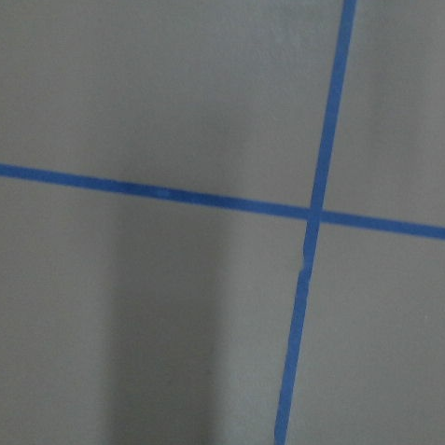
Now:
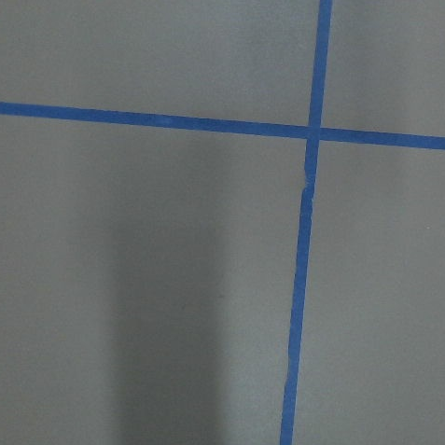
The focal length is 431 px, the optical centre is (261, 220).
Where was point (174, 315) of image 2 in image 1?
[162, 389]
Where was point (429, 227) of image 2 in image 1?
[425, 317]
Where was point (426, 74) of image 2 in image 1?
[433, 163]
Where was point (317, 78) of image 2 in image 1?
[322, 160]
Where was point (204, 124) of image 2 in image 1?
[204, 199]
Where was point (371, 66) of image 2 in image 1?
[378, 152]
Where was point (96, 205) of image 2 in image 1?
[90, 273]
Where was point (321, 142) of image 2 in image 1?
[321, 224]
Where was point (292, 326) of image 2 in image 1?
[280, 407]
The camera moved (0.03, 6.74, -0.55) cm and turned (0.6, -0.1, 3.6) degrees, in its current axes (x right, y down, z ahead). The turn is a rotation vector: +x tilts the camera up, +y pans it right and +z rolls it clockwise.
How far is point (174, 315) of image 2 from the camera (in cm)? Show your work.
In image 1: (162, 389)
Lens distortion: small
With the camera's turn undone = (162, 389) rotated by (-0.6, 0.1, -3.6) degrees = (173, 400)
Parallax in y = 400 − 315 = 85 px
Pixels from centre = 400 − 220 = 180 px
Depth = (focal length × move down − pixels from centre × move ahead) ÷ parallax = (431 × 6.74 − 180 × (-0.55)) ÷ 85 = (2904.94 − (-99)) ÷ 85 = 3003.94 ÷ 85 = 35.3 cm
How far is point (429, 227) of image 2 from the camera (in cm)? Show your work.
In image 1: (425, 317)
Lens distortion: small
With the camera's turn undone = (425, 317) rotated by (-0.6, 0.1, -3.6) degrees = (432, 311)
Parallax in y = 311 − 227 = 84 px
Pixels from centre = 311 − 220 = 91 px
Depth = (focal length × move down − pixels from centre × move ahead) ÷ parallax = (431 × 6.74 − 91 × (-0.55)) ÷ 84 = (2904.94 − (-50.05)) ÷ 84 = 2954.99 ÷ 84 = 35.2 cm
